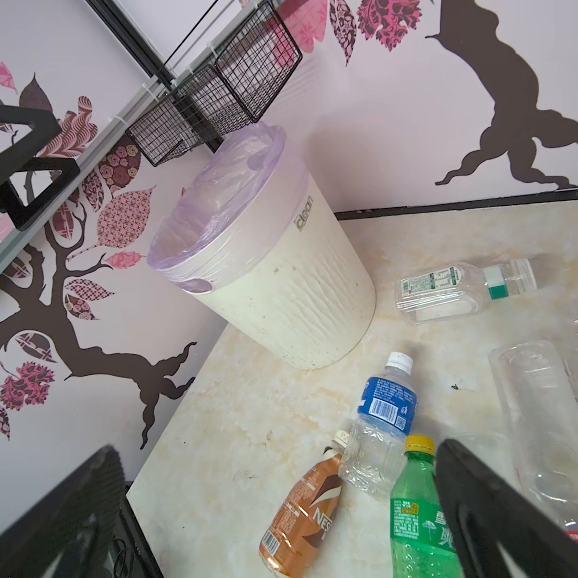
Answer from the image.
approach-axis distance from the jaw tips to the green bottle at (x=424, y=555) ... 90 millimetres
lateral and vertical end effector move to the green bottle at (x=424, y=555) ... Right: 134 millimetres, down: 253 millimetres
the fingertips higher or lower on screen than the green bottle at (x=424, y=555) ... Higher
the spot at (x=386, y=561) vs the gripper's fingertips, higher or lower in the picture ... Lower
